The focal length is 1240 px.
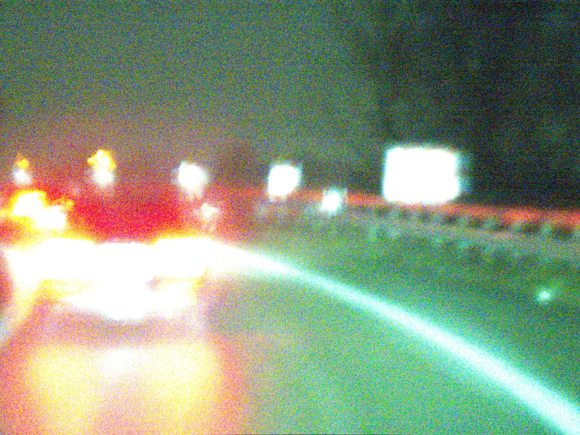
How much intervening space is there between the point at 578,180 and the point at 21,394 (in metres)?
45.0

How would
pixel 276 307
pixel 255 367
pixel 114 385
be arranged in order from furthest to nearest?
1. pixel 276 307
2. pixel 255 367
3. pixel 114 385

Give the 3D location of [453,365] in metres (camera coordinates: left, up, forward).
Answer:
(-1.41, -1.27, 10.70)

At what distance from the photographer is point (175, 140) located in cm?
4218

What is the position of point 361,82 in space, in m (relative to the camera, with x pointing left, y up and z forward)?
(-1.61, 3.05, 28.13)

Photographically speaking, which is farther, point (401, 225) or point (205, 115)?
point (205, 115)

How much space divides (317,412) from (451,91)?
1998cm

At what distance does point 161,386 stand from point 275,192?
2555 centimetres

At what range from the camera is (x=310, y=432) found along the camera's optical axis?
7.97m

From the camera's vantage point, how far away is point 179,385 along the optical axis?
9804 millimetres

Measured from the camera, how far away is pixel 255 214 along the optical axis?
35317mm

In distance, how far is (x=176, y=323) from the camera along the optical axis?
482 inches

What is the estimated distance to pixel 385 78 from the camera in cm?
2778

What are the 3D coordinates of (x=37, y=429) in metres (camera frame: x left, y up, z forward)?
(1.63, -1.36, 8.05)

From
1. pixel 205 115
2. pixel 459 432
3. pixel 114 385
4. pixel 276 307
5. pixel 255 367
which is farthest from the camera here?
pixel 205 115

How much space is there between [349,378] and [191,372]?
1.39 meters

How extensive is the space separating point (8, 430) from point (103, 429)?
63cm

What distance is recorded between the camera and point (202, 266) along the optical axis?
12.3 metres

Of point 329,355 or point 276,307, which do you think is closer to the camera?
point 329,355

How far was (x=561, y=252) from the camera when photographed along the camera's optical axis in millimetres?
18678

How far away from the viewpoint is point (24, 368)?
11032mm

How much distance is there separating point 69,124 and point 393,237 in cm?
3081

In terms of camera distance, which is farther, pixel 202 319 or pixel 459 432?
pixel 202 319
